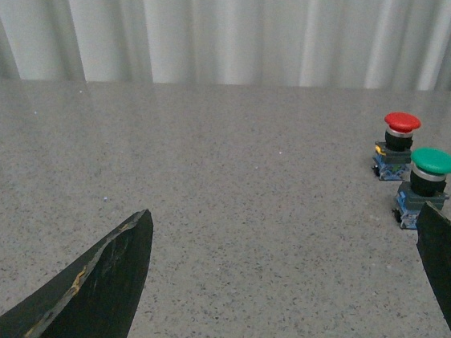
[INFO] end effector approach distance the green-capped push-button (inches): 6
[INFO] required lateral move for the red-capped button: right
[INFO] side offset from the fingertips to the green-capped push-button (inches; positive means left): -6
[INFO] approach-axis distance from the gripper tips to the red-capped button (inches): 10
